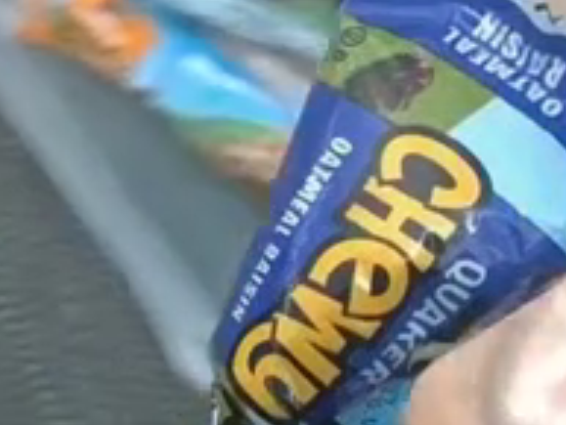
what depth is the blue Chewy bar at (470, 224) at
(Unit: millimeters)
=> 93 mm
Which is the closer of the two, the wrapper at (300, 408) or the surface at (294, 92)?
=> the wrapper at (300, 408)
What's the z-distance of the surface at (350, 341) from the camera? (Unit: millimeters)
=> 95 mm
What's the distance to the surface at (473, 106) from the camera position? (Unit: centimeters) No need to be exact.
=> 9 cm
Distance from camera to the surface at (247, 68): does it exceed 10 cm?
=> yes
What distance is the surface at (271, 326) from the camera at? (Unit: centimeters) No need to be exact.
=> 10 cm
